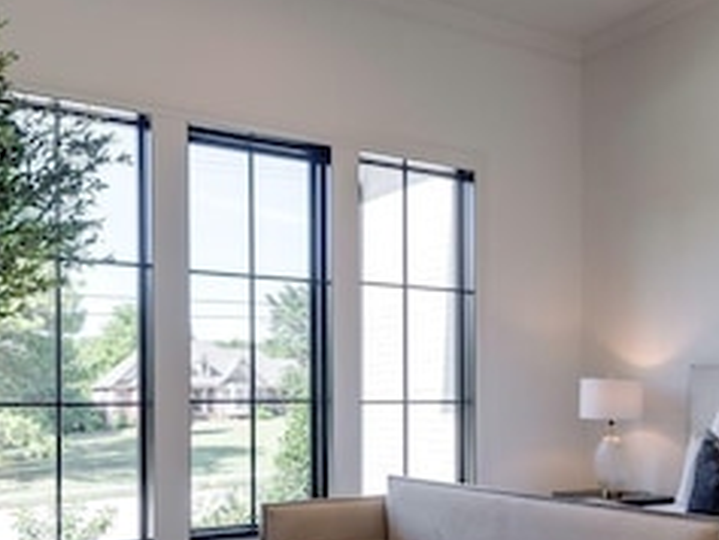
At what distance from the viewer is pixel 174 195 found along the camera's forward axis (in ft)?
15.1

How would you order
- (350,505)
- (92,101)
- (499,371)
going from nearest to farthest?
(350,505), (92,101), (499,371)

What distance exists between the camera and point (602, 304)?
18.6 ft

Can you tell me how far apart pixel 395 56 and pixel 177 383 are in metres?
2.20

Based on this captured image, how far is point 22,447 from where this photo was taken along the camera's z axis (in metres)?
4.21

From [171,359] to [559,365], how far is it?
2471mm

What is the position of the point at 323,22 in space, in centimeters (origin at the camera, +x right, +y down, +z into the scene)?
(-16, -126, 515)

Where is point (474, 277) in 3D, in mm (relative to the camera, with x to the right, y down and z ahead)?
(695, 59, 5493)

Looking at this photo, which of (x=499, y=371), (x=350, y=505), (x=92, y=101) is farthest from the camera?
(x=499, y=371)

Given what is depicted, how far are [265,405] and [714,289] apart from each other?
2.48 m

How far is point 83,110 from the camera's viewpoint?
4.50m

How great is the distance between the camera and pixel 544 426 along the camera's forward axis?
18.4 feet

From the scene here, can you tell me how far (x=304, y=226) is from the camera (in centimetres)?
506

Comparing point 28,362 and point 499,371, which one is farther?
point 499,371

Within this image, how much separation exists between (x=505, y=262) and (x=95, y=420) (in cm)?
253

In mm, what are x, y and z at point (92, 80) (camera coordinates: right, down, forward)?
(-1172, -818, 4490)

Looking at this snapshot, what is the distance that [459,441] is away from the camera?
5391 mm

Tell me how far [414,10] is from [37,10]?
1988 millimetres

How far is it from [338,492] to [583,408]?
4.75 ft

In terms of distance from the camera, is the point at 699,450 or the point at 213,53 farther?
the point at 213,53

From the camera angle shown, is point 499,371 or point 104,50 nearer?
point 104,50

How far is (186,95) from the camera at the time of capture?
4.70 meters

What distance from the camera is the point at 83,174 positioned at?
3.71m
